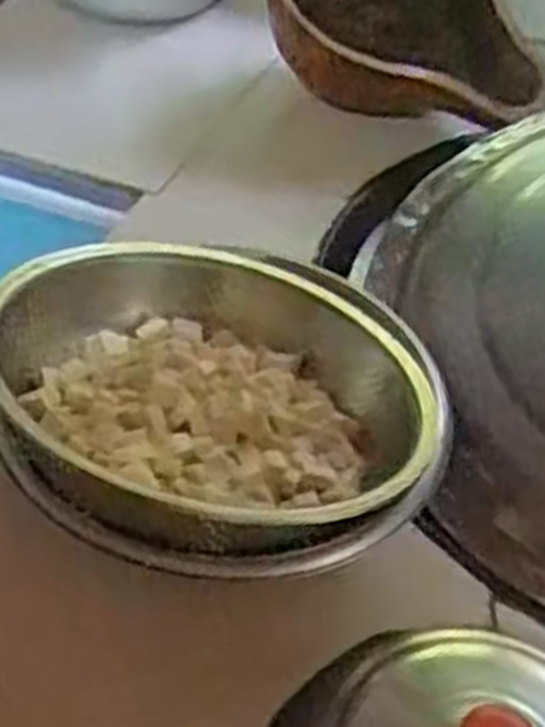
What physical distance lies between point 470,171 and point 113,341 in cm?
33.6

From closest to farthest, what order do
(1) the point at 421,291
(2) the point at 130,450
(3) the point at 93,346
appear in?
(2) the point at 130,450 < (3) the point at 93,346 < (1) the point at 421,291

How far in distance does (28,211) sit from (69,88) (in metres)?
0.139

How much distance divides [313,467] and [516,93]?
1.670 ft

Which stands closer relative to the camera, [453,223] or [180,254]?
[180,254]

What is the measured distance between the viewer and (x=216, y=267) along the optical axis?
753 millimetres

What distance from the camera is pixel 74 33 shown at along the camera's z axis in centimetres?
114.9

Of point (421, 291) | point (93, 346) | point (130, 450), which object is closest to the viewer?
point (130, 450)

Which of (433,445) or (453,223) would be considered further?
(453,223)

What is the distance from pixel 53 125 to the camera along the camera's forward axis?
3.630 ft

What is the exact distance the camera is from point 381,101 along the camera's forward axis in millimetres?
1032

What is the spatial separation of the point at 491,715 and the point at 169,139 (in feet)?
2.422

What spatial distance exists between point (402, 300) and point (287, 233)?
0.537 ft

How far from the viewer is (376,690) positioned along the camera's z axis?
1.843 feet

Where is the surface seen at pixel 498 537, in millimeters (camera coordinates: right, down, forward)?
(146, 114, 698)

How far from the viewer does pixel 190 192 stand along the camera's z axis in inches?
37.27

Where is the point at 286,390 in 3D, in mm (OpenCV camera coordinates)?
(8, 19, 716)

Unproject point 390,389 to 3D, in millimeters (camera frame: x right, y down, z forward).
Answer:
(78, 18, 717)

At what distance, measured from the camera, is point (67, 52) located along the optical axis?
1141 millimetres

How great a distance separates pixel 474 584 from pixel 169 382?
22.9 cm

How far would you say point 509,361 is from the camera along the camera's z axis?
78.1 cm

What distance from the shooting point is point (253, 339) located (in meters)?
0.747
